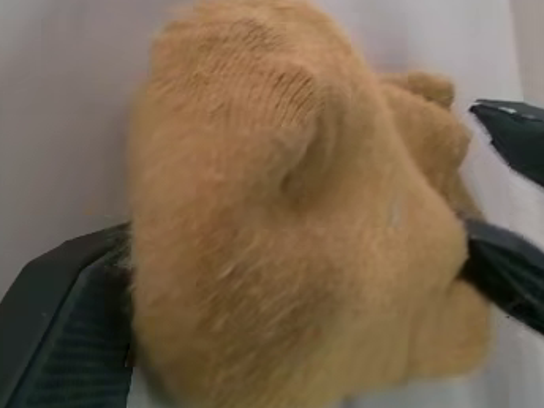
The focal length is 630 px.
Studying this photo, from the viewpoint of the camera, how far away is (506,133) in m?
0.225

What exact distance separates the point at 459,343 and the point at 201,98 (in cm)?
11.9

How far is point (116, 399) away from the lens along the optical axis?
77 millimetres

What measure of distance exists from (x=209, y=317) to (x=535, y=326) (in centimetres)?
14.0

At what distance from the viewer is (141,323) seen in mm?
77

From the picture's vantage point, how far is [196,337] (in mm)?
76

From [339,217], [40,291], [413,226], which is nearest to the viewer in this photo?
[40,291]

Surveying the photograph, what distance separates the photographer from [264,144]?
0.078 metres

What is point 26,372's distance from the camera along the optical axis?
6.3 centimetres

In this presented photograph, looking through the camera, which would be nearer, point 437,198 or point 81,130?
point 81,130

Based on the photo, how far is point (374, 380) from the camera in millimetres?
133

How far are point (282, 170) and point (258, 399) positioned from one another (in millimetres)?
30

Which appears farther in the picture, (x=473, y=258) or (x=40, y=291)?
(x=473, y=258)

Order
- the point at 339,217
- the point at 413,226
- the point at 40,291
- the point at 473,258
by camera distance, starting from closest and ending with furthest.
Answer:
1. the point at 40,291
2. the point at 339,217
3. the point at 413,226
4. the point at 473,258

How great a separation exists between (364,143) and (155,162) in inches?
1.36

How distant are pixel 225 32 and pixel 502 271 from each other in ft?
0.405

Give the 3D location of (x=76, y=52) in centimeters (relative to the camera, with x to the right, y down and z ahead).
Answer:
(-2.8, -2.2, 9.2)

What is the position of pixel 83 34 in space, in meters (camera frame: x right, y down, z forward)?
(-0.028, -0.025, 0.094)

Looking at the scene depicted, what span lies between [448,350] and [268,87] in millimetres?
110

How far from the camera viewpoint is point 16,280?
76 mm

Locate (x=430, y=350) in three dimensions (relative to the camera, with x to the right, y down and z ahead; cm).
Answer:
(4.1, 3.7, 15.8)

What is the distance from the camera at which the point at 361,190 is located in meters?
0.099

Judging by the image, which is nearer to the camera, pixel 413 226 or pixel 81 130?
pixel 81 130
